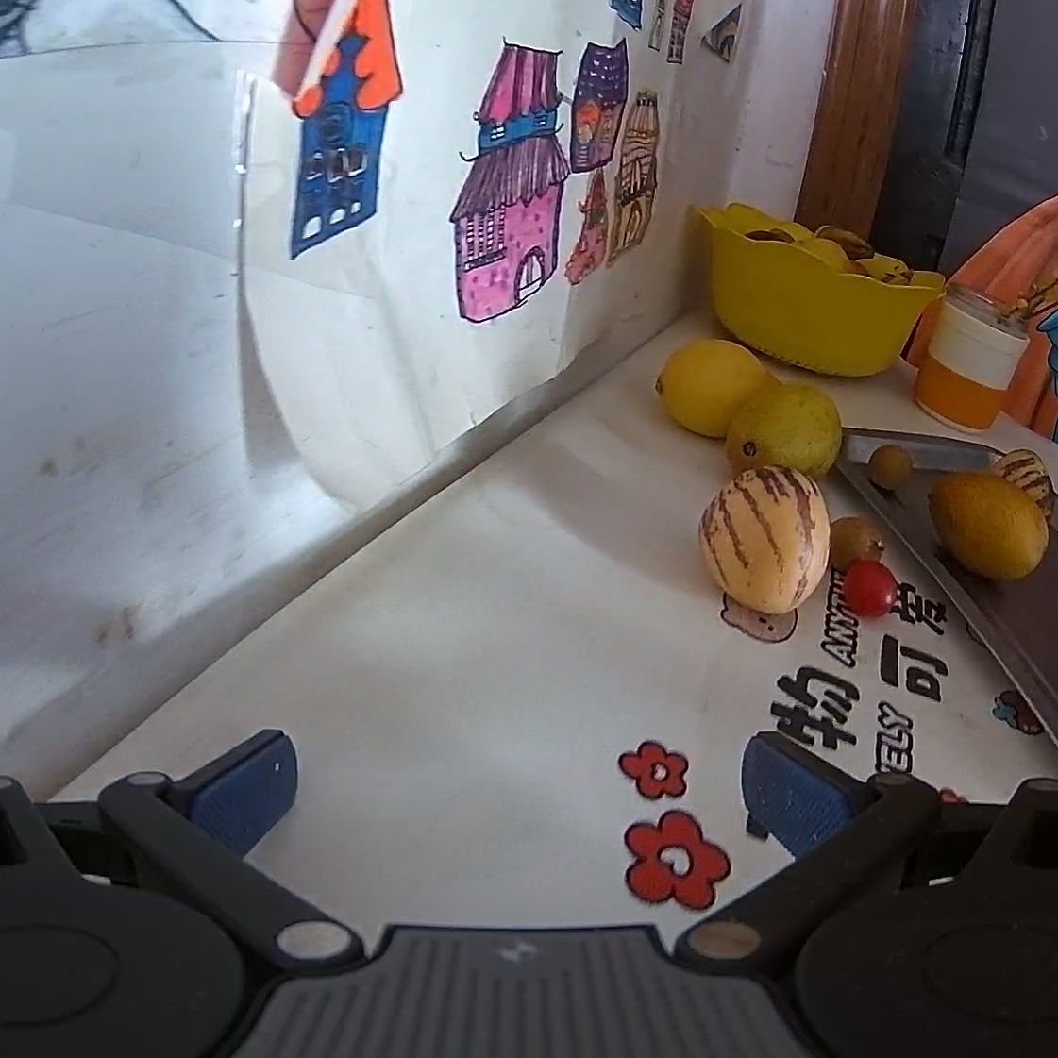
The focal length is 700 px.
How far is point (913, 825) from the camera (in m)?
0.07
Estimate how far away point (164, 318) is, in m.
0.14
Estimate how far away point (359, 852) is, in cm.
15.1
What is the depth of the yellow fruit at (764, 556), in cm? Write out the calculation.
Actual size ≈ 5.3 cm
Opposite edges: (764, 468), (764, 612)
Size in the image = 612 − 468 = 144 px
Depth = focal length × actual size / size in the image = 700 × 5.3 / 144 = 25.8 cm
